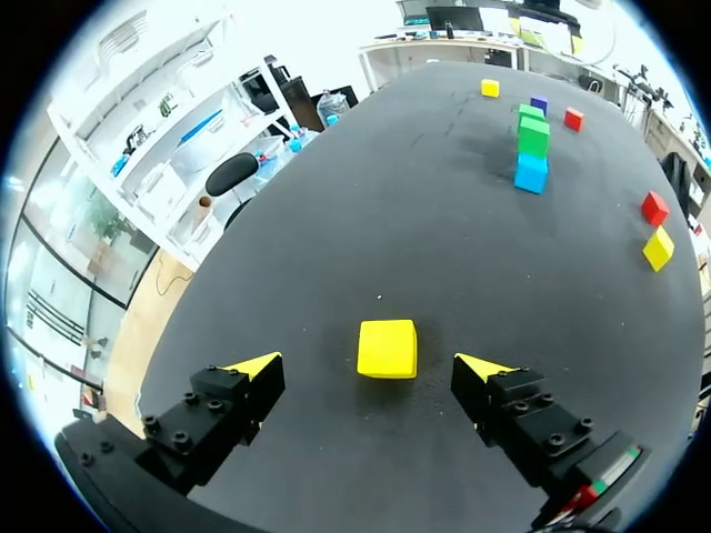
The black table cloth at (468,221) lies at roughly 18.2 centimeters from the camera.
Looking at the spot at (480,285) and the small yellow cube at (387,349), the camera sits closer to the small yellow cube at (387,349).
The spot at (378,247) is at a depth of 19.3 centimeters.
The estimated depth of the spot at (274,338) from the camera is 17.5 centimeters.
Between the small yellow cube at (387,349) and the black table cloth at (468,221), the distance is 12.8 centimeters.
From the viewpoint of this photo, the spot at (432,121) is 28.5 centimeters away.
